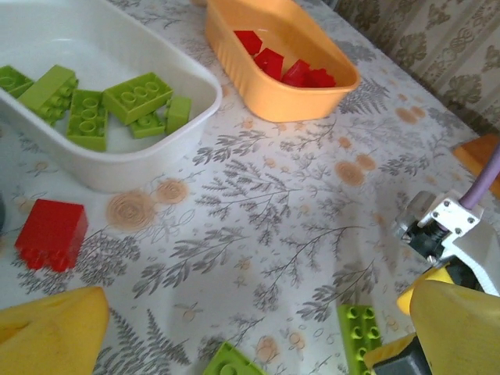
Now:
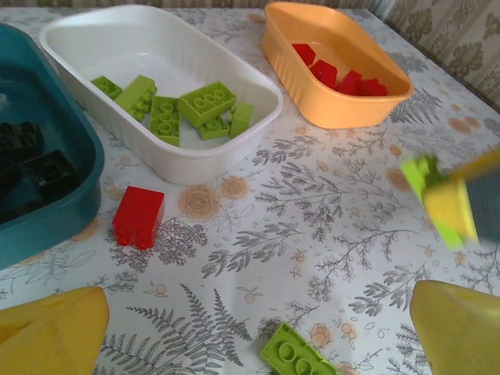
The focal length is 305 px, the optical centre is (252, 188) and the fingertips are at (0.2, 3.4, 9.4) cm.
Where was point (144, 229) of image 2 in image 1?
[58, 250]
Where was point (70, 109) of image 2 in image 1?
out of view
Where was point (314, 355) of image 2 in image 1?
[258, 373]
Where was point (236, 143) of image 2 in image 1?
[169, 142]
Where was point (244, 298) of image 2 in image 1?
[183, 317]
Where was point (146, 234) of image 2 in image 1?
[61, 255]
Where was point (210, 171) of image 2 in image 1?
[143, 174]
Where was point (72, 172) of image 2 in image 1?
out of view
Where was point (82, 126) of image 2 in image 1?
out of view
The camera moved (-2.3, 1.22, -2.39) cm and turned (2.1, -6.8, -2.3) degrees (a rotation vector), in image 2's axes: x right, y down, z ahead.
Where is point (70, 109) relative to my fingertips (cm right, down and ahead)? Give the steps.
In image 1: out of view, so can't triangulate
Estimated depth ≈ 25.5 cm
Right of the camera ≈ -15.4 cm
Down from the camera ≈ -6.6 cm
Offset = (right, down, depth) − fingertips = (-15.4, -6.6, 25.5) − (0.2, 3.4, 9.4) = (-15.6, -10.0, 16.1) cm
Between the fingers? no
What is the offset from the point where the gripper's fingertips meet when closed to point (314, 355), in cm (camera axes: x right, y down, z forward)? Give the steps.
In image 1: (258, 373)
Lens distortion: small
With the camera's turn undone = (258, 373) rotated by (-2.1, 6.8, 2.3) degrees = (287, 391)
Disparity in y = 391 − 355 = 36 px
Pixels from centre = 391 − 188 = 203 px
Depth = (focal length × move down − pixels from centre × move ahead) / disparity = (305 × 1.22 − 203 × (-2.39)) / 36 = (372.1 − (-485.17)) / 36 = 857.27 / 36 = 23.8 cm
Right of the camera ≈ 4.9 cm
Down from the camera ≈ 13.2 cm
Offset = (right, down, depth) − fingertips = (4.9, 13.2, 23.8) − (0.2, 3.4, 9.4) = (4.7, 9.8, 14.4) cm
Between the fingers? no
